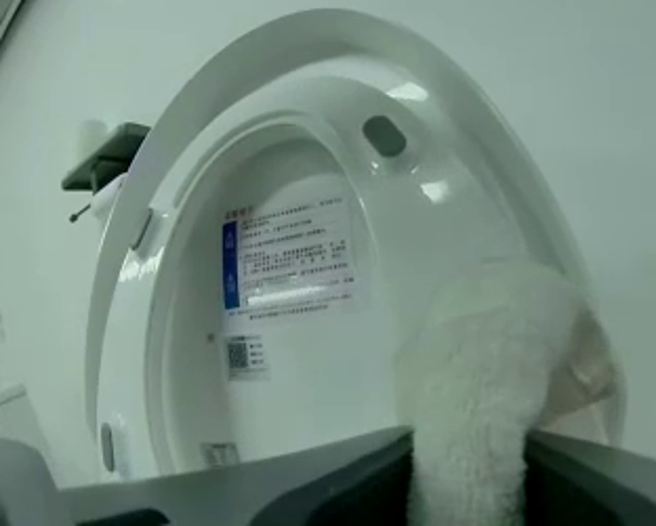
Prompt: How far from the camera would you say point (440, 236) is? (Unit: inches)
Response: 6.4 inches

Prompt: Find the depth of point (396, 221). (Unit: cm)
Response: 17.9 centimeters

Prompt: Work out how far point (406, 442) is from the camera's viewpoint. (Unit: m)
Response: 0.084 meters

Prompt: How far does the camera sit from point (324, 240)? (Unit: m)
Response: 0.268 meters

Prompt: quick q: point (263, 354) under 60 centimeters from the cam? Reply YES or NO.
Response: YES

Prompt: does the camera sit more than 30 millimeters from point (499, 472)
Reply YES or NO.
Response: YES

